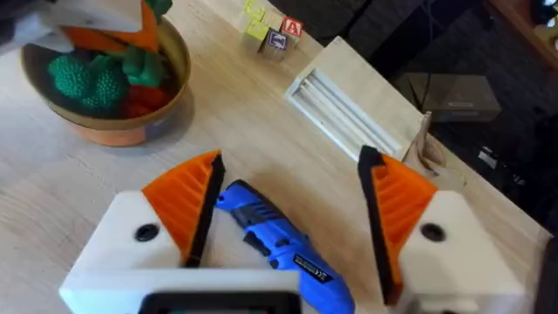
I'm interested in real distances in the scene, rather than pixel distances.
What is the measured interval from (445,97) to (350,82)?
114.3cm

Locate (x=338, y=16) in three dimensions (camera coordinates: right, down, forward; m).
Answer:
(0.292, -0.714, 1.667)

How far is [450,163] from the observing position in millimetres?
504

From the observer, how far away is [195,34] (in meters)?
0.48

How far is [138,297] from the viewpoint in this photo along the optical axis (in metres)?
0.10

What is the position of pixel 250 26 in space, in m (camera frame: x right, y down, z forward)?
(-0.048, -0.189, 0.479)

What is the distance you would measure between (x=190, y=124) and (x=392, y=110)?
29.6 centimetres

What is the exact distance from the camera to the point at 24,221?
321mm

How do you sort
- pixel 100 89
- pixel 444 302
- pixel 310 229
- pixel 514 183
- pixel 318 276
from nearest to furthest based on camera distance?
pixel 444 302
pixel 100 89
pixel 318 276
pixel 310 229
pixel 514 183

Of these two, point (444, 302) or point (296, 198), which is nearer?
point (444, 302)

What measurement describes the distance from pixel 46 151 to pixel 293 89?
1.018 ft

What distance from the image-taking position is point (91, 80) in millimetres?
292

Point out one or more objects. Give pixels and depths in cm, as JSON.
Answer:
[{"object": "blue screwdriver", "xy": [271, 235], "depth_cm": 36.1}, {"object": "slotted wooden block", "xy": [349, 97], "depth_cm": 46.4}]

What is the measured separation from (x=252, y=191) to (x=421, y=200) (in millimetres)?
259

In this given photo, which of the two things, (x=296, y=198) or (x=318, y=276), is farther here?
(x=296, y=198)

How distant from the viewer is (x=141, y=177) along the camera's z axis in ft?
1.23

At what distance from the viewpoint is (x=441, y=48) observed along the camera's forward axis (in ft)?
6.67

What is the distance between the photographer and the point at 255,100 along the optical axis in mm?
470
